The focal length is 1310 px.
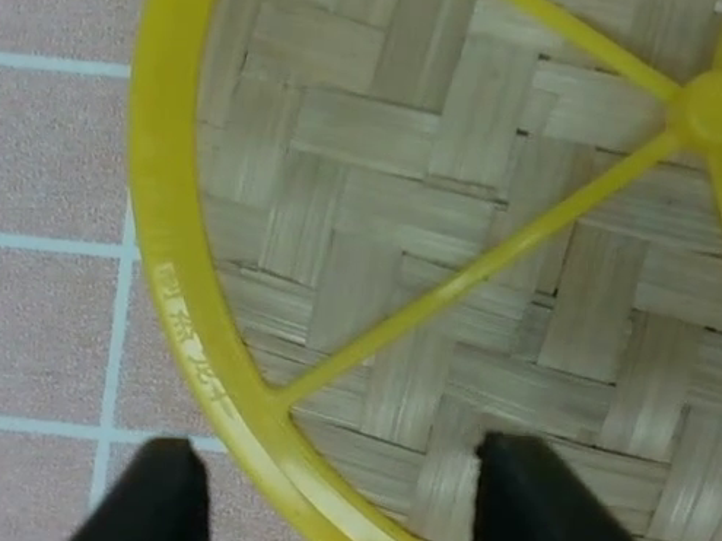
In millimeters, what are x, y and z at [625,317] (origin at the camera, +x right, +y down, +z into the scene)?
(50, 9, 251)

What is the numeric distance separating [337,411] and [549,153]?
0.064 meters

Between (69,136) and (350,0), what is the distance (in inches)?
2.73

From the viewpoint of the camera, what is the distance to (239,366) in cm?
26.0

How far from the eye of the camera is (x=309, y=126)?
0.260 meters

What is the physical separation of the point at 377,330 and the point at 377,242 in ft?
0.056

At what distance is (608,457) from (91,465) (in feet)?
0.356

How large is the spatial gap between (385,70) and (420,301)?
46mm

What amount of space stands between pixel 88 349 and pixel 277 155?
62 mm

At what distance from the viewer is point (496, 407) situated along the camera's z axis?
254 mm

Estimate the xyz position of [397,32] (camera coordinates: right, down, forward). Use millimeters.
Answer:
(7, -47, 258)

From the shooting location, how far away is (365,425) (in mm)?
257

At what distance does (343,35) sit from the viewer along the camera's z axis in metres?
0.260

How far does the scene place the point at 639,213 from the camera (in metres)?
0.250

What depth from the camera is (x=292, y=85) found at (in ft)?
0.856

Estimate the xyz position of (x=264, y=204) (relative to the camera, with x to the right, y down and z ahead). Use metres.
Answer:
(-0.019, -0.013, 0.261)

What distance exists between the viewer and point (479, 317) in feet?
0.832

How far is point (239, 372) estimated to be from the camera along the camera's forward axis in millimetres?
260
